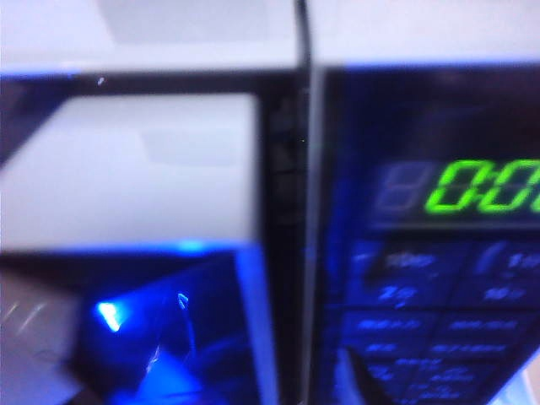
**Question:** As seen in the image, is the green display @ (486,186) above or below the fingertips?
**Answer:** In the image, the green display @ (486,186) is above the fingertips.

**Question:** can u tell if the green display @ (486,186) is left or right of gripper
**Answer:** My answer: right.

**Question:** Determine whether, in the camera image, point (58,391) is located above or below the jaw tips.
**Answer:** In the camera image, point (58,391) is below the jaw tips.

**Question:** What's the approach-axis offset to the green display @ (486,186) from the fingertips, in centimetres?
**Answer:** Roughly 0.7 centimetres.

